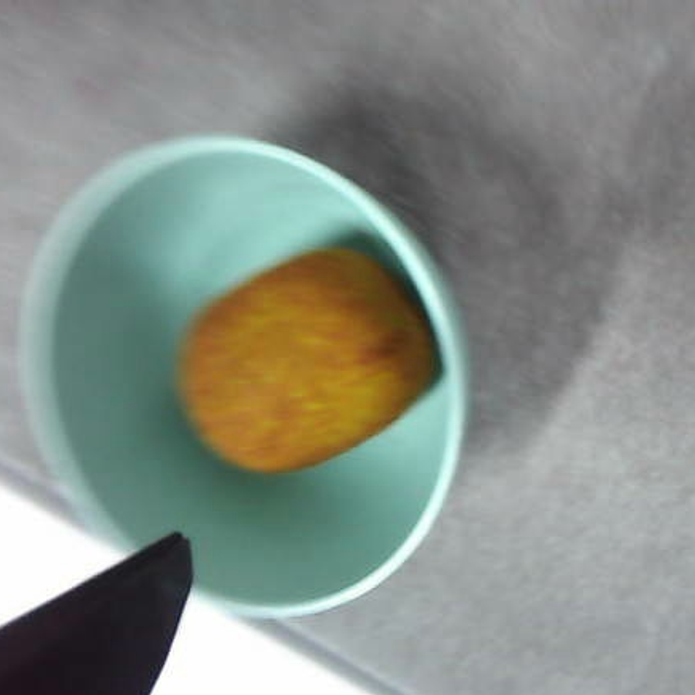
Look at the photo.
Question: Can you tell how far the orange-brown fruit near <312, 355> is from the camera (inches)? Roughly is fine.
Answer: 7 inches

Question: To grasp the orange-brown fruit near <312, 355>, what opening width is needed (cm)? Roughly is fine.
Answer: 7 centimetres

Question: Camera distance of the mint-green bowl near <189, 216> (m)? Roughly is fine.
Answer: 0.20 metres

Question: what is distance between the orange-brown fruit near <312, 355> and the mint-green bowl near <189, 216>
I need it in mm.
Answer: 55 millimetres

